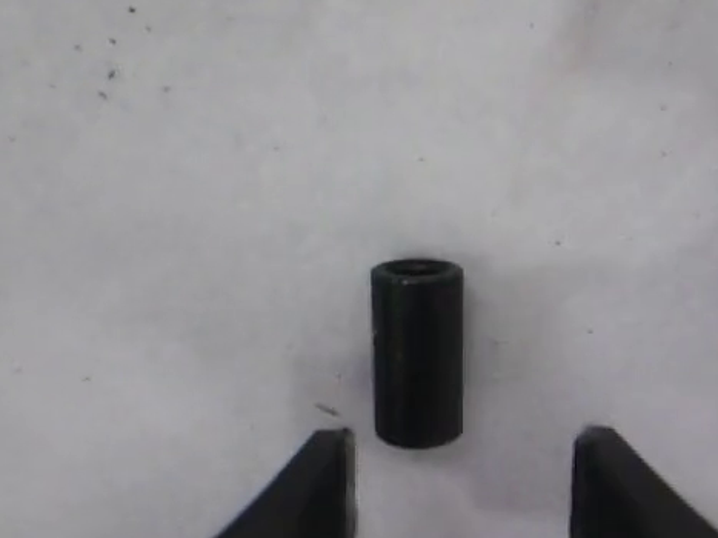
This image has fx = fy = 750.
Question: Tell me how wide the short black sleeve is. I need it in inches. Tell me briefly.
Answer: Around 0.7 in, I'd say.

Question: Give the depth of the short black sleeve relative to the camera. I need it in inches. Tell me briefly.
Answer: The depth is 5.7 in.

Question: What's your best estimate of how long the short black sleeve is? I need it in inches. Tell me briefly.
Answer: Maybe 1.5 in.

